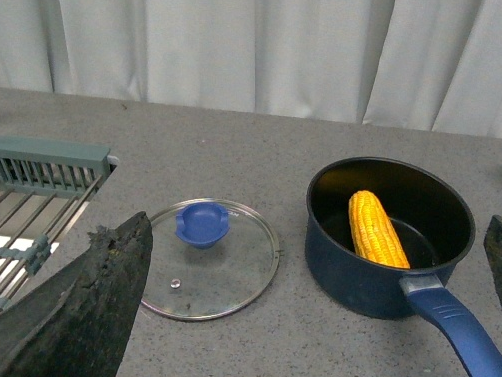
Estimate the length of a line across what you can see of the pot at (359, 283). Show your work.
Actual size ≈ 14.4 cm
Edges: (394, 318), (464, 203)
Size in pixels = sqrt((464 - 394)^2 + (318 - 203)^2) = 135 px
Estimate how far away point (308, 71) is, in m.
0.690
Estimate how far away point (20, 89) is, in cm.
77.6
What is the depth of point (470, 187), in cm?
59.6
